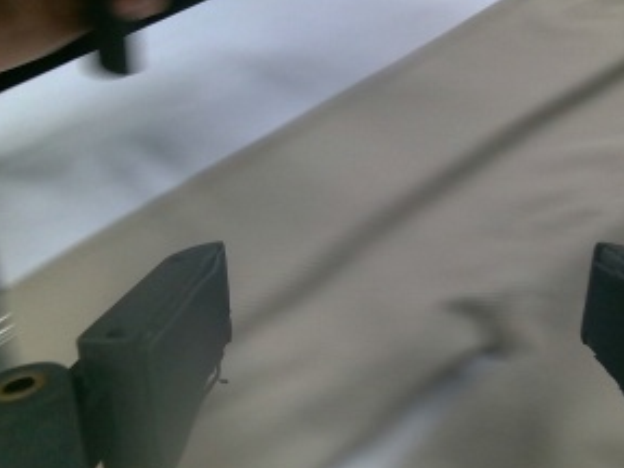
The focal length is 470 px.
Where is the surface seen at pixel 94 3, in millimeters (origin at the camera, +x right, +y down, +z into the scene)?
(-94, -100, 216)

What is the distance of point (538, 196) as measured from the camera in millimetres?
185

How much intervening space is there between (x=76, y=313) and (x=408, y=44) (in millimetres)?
234

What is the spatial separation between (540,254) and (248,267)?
0.384 feet

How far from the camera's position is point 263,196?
0.230 metres

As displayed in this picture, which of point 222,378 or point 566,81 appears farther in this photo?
point 566,81

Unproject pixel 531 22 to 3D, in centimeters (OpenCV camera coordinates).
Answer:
(13.3, -12.8, 27.1)

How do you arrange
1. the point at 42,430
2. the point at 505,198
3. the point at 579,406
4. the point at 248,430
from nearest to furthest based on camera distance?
the point at 42,430, the point at 579,406, the point at 248,430, the point at 505,198

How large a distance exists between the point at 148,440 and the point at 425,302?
11.8 cm

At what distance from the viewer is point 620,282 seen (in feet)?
0.267

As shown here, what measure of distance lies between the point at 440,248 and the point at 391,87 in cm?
11.9

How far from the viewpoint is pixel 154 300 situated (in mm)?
80

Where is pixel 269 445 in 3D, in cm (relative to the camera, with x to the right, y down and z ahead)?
(-1.3, 6.7, 15.1)

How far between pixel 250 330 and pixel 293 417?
0.130 feet

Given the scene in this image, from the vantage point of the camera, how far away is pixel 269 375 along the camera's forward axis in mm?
167

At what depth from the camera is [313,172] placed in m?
0.232

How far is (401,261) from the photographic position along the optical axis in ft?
0.600

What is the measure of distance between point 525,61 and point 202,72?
208 millimetres

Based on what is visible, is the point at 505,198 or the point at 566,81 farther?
the point at 566,81

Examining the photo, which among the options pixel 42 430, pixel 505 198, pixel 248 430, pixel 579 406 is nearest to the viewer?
pixel 42 430

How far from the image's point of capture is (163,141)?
11.21 inches

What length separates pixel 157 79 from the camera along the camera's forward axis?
0.340 m
